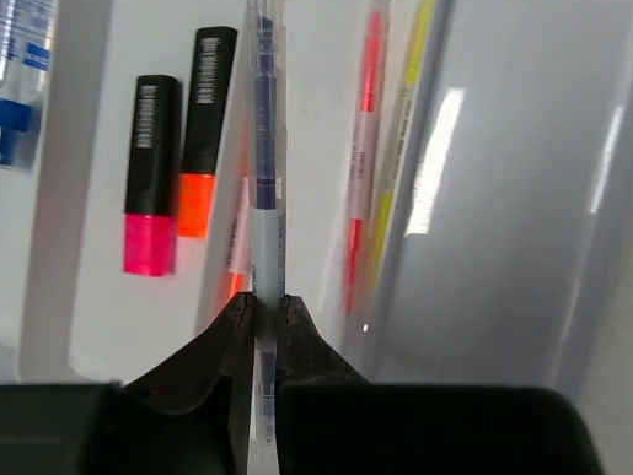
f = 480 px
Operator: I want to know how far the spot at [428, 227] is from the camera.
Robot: Looks like 22.1 cm.
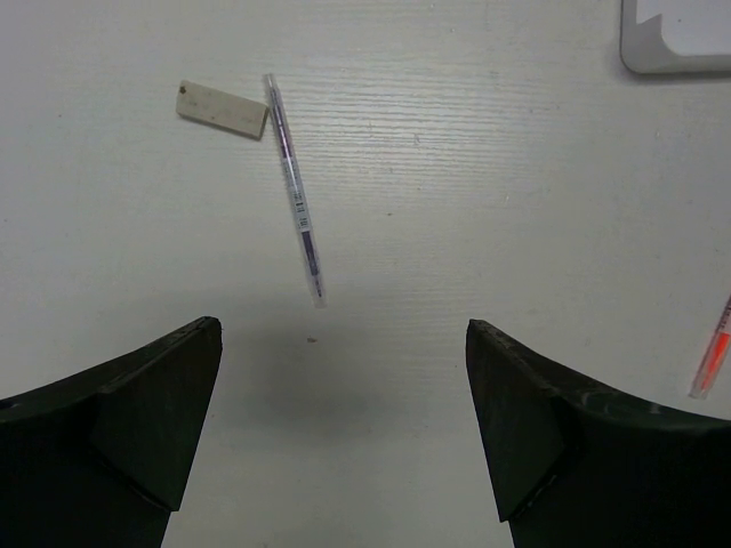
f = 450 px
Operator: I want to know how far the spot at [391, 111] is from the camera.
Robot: Looks like 29.2 cm.
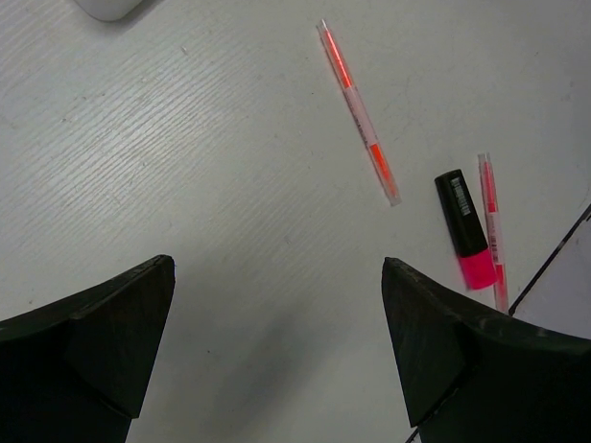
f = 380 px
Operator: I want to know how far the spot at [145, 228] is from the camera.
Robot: Looks like 25.1 cm.
